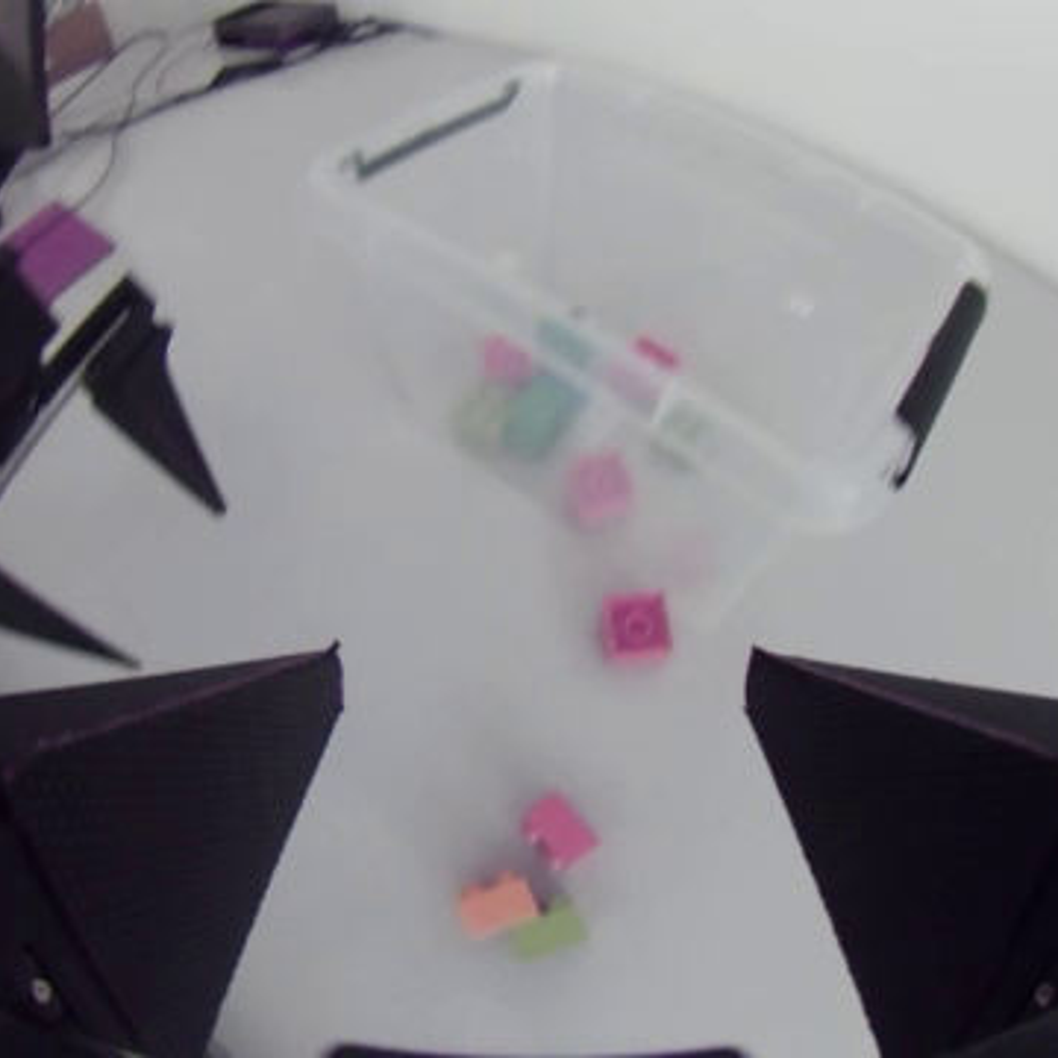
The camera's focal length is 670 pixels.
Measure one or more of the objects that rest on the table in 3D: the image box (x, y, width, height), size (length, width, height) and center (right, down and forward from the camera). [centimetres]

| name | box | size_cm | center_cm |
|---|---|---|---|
| clear plastic bin | [312, 62, 675, 561] | [28.9, 20.0, 18.2] | [5.2, -10.1, 33.1] |

